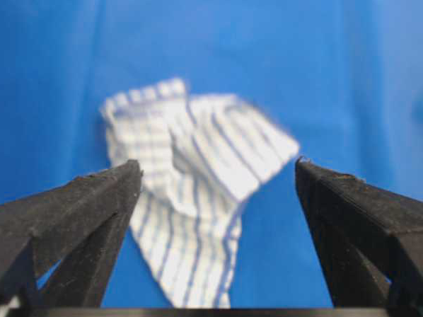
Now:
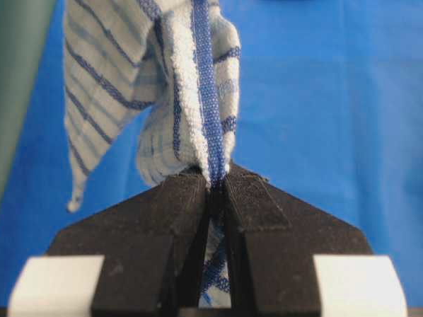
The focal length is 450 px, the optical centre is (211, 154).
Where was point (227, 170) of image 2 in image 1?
moved
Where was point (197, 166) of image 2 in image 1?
moved
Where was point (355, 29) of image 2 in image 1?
out of view
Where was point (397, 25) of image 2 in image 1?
out of view
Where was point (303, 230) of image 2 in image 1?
on the gripper
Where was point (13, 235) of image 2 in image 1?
out of view
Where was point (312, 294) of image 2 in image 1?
on the gripper
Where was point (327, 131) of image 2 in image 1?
[340, 67]
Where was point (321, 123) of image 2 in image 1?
[333, 57]
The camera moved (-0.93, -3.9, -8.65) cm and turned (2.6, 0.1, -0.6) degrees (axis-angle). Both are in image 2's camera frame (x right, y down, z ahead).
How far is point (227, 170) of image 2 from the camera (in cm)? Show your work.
Same point in image 1: it moved, so can't triangulate
Depth: about 13.5 cm
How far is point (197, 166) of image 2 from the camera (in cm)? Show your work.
Same point in image 1: it moved, so can't triangulate
Depth: about 13.7 cm
